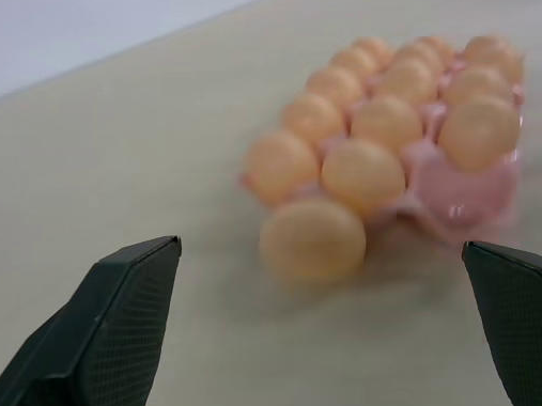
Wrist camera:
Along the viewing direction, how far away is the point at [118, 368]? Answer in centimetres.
about 6.8 centimetres
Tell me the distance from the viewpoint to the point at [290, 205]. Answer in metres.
about 0.180 metres
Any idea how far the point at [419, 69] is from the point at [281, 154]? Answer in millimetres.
about 115 millimetres
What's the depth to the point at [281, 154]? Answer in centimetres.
about 20.3 centimetres
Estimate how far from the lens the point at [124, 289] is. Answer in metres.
about 0.071 metres
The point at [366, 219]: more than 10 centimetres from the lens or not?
yes
